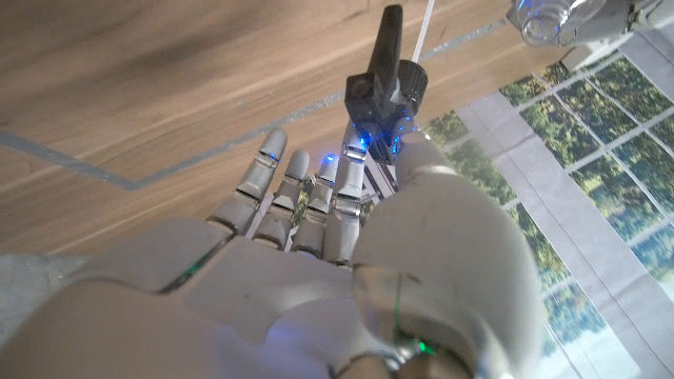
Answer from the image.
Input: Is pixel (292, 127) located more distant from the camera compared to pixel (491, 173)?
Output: nope
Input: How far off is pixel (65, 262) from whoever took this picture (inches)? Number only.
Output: 17.5
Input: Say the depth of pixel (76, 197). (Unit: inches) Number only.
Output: 13.0
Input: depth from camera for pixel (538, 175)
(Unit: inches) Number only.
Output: 24.0
